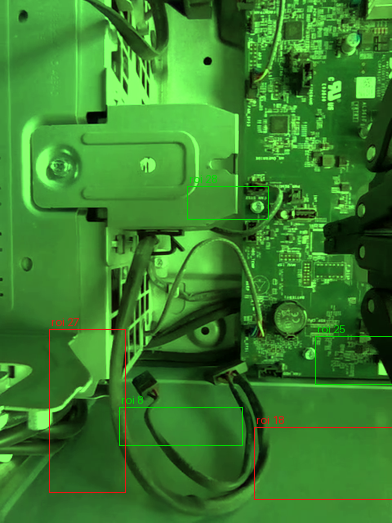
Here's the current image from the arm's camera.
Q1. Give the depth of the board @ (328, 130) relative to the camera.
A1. roughly 203 mm

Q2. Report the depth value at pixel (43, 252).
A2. roughly 133 mm

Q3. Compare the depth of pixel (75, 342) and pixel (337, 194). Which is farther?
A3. pixel (337, 194)

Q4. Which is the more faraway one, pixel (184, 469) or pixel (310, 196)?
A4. pixel (310, 196)

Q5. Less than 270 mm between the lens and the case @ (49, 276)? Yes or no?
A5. yes

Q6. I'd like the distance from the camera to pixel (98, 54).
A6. roughly 129 mm

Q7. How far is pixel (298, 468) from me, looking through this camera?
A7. roughly 128 mm

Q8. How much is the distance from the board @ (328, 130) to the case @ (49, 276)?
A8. roughly 182 mm

